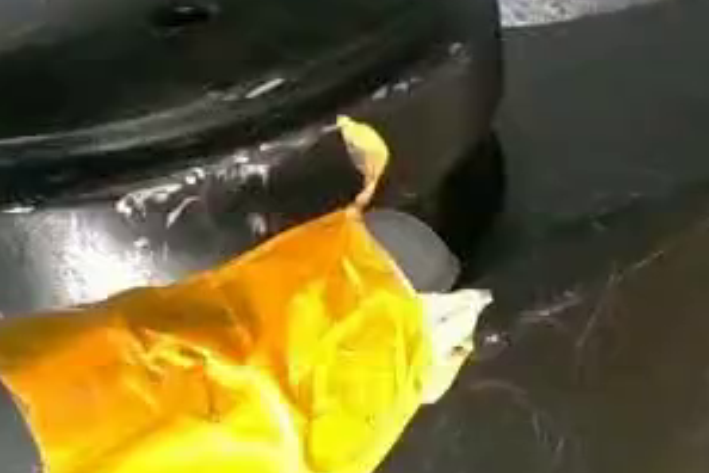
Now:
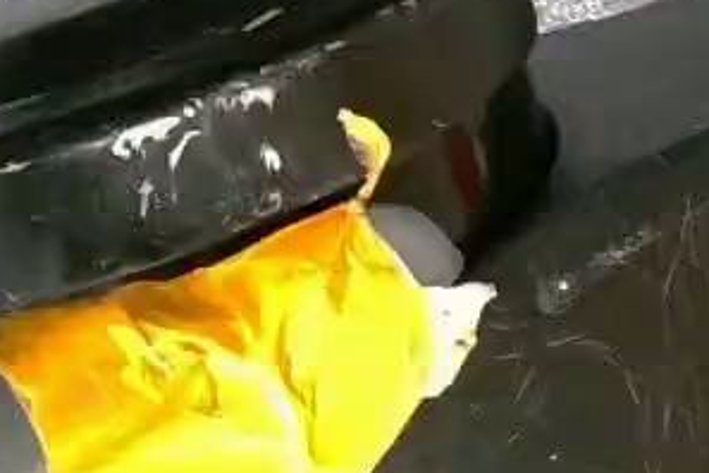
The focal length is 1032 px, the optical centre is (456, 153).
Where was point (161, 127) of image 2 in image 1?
[162, 191]
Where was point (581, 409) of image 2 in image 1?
[489, 441]
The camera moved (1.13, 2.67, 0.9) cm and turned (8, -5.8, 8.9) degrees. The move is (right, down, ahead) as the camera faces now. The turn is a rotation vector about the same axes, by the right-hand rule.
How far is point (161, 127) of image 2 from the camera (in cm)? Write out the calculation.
In image 1: (162, 191)
Lens distortion: small
Without the rotation = (162, 191) rotated by (-8, 5.8, -8.9) degrees = (288, 371)
Parallax in y = 371 − 127 = 244 px
Pixels from centre = 371 − 153 = 218 px
Depth = (focal length × move down − pixels from centre × move ahead) / parallax = (1032 × 2.67 − 218 × 0.9) / 244 = (2755.44 − 196.2) / 244 = 2559.24 / 244 = 10.5 cm
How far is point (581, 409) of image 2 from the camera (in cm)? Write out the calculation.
In image 1: (489, 441)
Lens distortion: small
Without the rotation = (489, 441) rotated by (-8, 5.8, -8.9) degrees = (657, 590)
Parallax in y = 590 − 409 = 181 px
Pixels from centre = 590 − 153 = 437 px
Depth = (focal length × move down − pixels from centre × move ahead) / parallax = (1032 × 2.67 − 437 × 0.9) / 181 = (2755.44 − 393.3) / 181 = 2362.14 / 181 = 13.1 cm
